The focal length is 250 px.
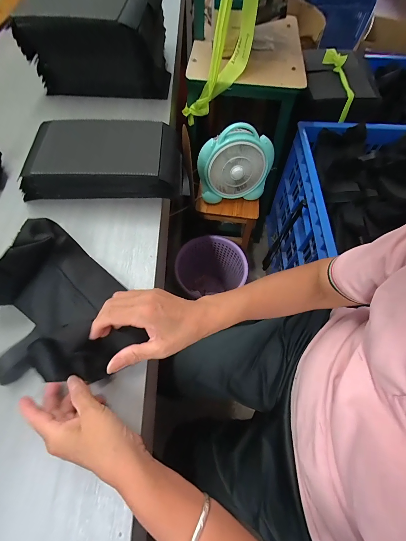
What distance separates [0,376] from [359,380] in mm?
450

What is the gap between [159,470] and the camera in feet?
0.894

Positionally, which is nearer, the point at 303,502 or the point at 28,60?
the point at 303,502

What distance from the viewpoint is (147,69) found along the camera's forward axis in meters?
0.597

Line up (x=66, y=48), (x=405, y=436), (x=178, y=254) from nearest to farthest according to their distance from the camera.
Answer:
(x=405, y=436) → (x=66, y=48) → (x=178, y=254)

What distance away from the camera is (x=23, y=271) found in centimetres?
34.1

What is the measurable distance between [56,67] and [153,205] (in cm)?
42.1

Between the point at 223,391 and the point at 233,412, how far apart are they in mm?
200

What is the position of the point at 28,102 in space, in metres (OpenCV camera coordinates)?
(-0.446, -0.429, 0.650)

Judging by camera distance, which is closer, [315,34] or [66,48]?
[66,48]

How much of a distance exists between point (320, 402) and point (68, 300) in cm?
36.4

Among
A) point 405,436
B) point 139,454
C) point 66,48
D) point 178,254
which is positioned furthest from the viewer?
point 178,254

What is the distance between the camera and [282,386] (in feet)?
1.444

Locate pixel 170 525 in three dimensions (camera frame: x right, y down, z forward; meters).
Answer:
(-0.031, 0.240, 0.239)

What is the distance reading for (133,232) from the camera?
47.5cm

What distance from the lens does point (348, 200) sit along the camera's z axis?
0.758 m

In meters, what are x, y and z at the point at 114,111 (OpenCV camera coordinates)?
(-0.222, -0.400, 0.640)

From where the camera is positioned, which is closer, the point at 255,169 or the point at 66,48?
the point at 66,48

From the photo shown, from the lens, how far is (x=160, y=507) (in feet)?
0.798

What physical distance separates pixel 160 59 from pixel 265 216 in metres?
0.770

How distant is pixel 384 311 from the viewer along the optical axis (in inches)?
10.72

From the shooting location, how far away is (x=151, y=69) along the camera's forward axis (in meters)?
0.601

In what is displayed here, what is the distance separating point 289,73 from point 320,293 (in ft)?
2.262
